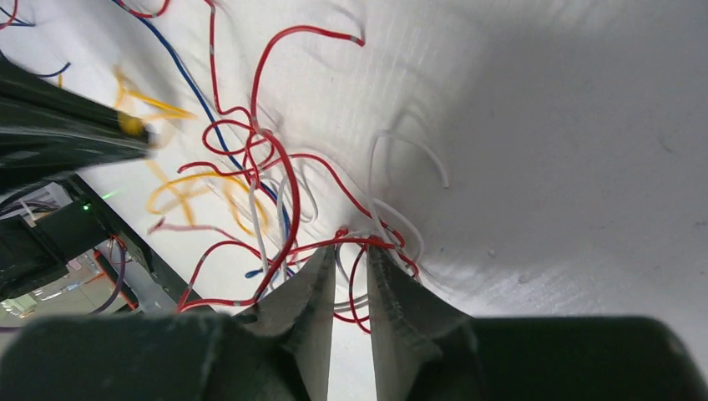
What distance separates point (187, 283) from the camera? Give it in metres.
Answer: about 0.397 metres
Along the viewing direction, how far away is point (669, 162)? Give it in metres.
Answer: about 0.073 metres
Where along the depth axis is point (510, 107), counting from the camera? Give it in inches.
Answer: about 3.4 inches
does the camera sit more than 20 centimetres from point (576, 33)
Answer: no
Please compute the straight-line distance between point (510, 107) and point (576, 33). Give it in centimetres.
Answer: about 2.0 centimetres
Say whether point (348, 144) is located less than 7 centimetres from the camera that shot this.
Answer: no
